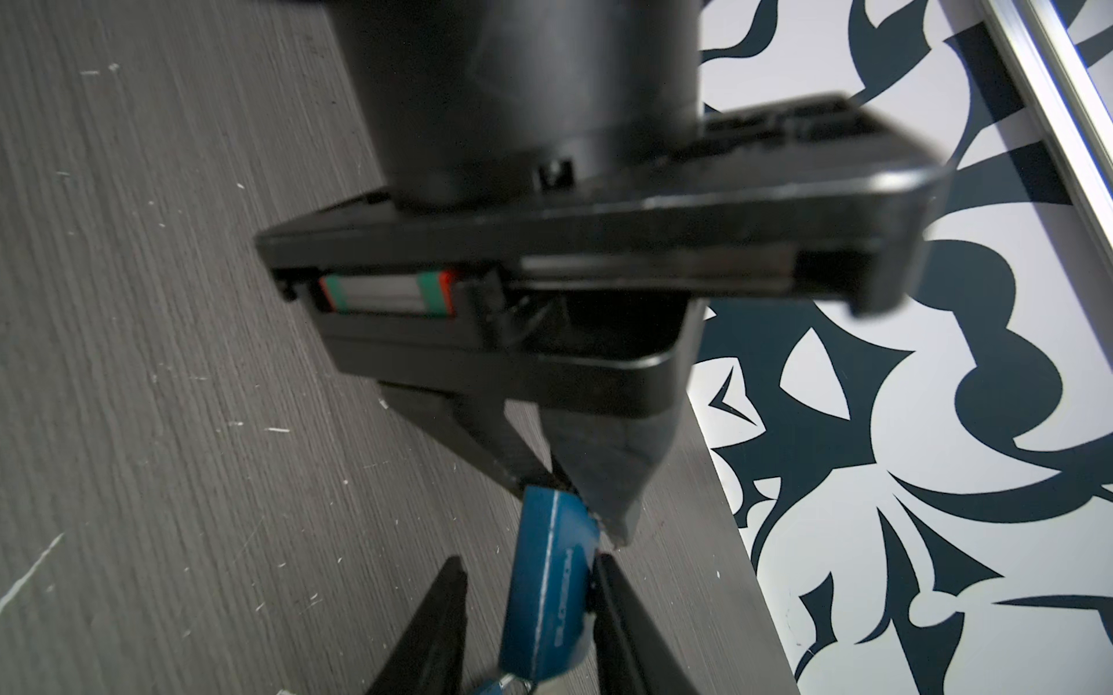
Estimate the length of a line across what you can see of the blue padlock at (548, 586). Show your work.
Physical size ≈ 1.7 cm
Opposite edges: (510, 580), (587, 592)
Apparent size = √((587 − 510)² + (592 − 580)²) = 78 px
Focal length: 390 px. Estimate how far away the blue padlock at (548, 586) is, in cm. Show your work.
Depth = focal length × physical size ÷ apparent size = 390 × 1.7 ÷ 78 = 8.5 cm
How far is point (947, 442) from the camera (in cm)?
44.8
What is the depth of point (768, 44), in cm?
49.1
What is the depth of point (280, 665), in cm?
17.3
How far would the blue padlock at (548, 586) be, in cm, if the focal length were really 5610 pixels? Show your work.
Depth = focal length × physical size ÷ apparent size = 5610 × 1.7 ÷ 78 = 122.3 cm
